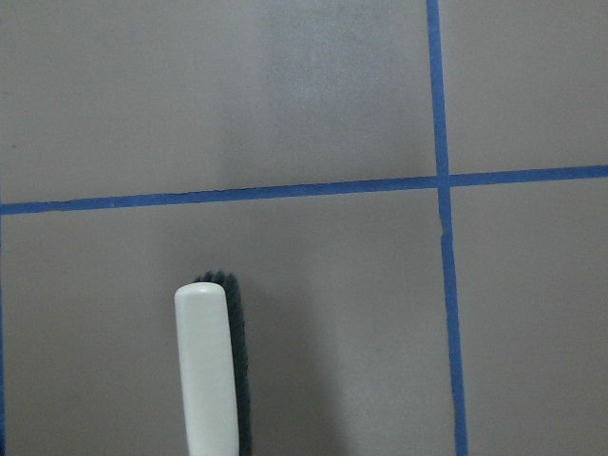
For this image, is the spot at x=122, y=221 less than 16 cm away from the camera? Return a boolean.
false
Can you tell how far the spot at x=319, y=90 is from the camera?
It's 38.0 cm away.
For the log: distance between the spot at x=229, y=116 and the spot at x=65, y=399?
Somewhere around 29.2 cm.
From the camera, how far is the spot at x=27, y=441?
Looks like 39.2 cm.
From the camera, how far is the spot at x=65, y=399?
39.1 cm from the camera.
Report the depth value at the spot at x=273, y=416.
The camera is 37.5 cm from the spot at x=273, y=416.
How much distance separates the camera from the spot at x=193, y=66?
It's roughly 39.1 cm from the lens.
